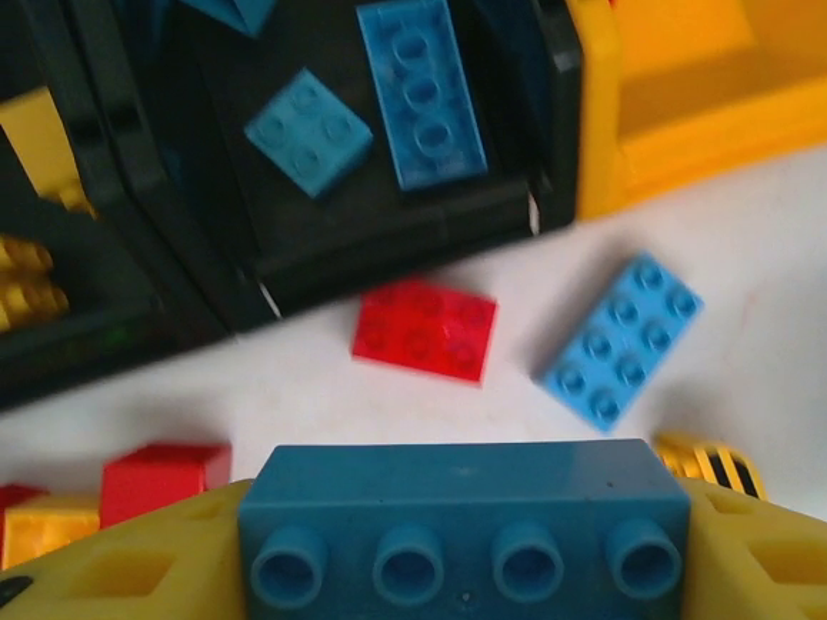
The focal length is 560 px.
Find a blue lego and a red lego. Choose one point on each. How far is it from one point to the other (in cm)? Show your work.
Blue lego: pixel (619, 340), depth ≈ 20.7 cm
Red lego: pixel (424, 332), depth ≈ 20.0 cm
Gap across the image ≈ 7.1 cm
Depth gap = 20.7 - 20.0 = 0.7 cm
Total distance = sqrt(gap across the image^2 + depth gap^2) = sqrt(7.1^2 + 0.7^2) = 7.1 cm
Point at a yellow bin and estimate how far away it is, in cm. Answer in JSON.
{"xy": [714, 85], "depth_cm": 23.2}
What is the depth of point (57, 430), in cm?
20.4
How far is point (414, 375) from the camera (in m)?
0.218
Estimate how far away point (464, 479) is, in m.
0.077
